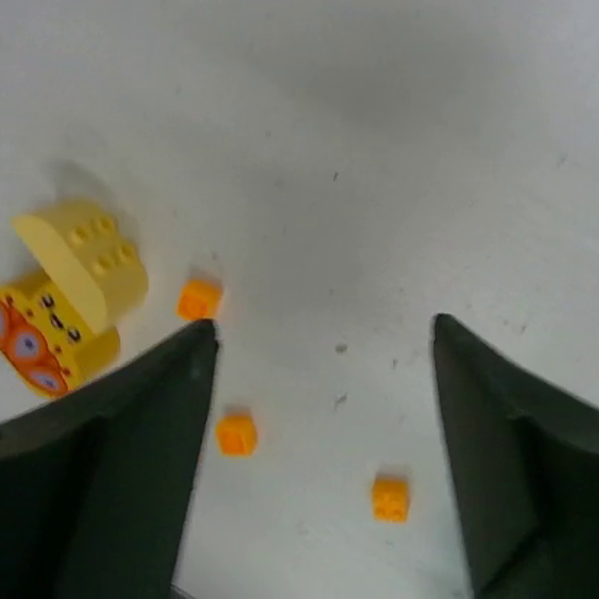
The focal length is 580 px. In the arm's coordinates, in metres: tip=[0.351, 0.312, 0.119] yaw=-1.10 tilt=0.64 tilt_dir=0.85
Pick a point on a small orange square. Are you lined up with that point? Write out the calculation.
Small orange square: pixel (200, 298)
Where the gripper would land, going straight down: (391, 240)
Error right in the image ≈ -0.085 m
Error up in the image ≈ -0.028 m
Image right, in the arm's axes = (cos(yaw), sin(yaw)) = (cos(-1.10), sin(-1.10)) = (0.454, -0.891)
Image up, in the arm's axes = (-sin(yaw), cos(yaw)) = (0.891, 0.454)
Move = error right · image right + error up · image up = -0.085 · (0.454, -0.891) + (-0.028) · (0.891, 0.454) = (-0.064, 0.063) m
New position = tip + move = (0.351, 0.312) + (-0.064, 0.063) = (0.287, 0.375) m
Length of the move = √((-0.064)² + 0.063²) = 0.090 m
Lined up (within 0.02 m)? 0.090 ≥ 0.02, so no
